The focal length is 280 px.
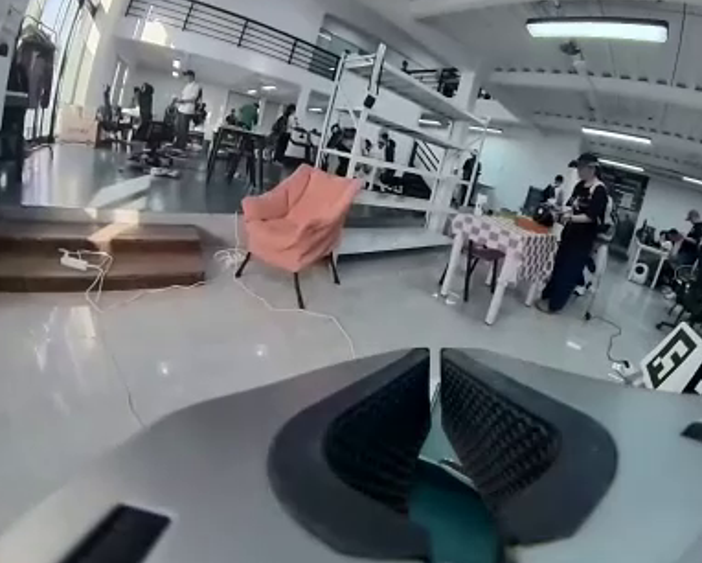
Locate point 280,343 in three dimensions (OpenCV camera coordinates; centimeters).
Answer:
(-39.2, 34.2, 162.0)

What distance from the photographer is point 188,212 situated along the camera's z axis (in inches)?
92.15

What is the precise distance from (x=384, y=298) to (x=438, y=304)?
449 mm

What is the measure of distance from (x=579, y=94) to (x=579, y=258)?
2836 mm

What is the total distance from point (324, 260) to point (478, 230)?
4.800ft

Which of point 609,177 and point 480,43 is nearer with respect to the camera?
point 480,43

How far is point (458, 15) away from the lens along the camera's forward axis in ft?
6.367

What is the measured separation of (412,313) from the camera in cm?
207.5

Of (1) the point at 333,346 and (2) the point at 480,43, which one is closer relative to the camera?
(1) the point at 333,346

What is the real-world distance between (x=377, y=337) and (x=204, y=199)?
2.253 meters

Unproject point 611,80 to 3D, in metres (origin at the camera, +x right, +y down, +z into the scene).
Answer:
(3.030, -2.341, 1.740)

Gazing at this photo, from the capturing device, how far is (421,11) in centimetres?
190.3

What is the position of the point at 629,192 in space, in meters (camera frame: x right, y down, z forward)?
(5.174, -1.434, 3.297)

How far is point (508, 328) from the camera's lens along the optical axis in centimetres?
197.1

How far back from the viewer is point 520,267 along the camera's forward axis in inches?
69.60

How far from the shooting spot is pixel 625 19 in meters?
0.675

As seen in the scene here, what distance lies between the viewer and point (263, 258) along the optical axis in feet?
6.467

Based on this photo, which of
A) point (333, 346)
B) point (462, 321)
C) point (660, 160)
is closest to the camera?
point (333, 346)

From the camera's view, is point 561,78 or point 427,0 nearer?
point 427,0

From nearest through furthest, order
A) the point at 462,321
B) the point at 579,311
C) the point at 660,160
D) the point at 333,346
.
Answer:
the point at 333,346, the point at 462,321, the point at 579,311, the point at 660,160

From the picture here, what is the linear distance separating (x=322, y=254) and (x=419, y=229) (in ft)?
7.024

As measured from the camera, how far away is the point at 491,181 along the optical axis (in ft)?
13.955

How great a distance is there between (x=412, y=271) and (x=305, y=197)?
1.282m
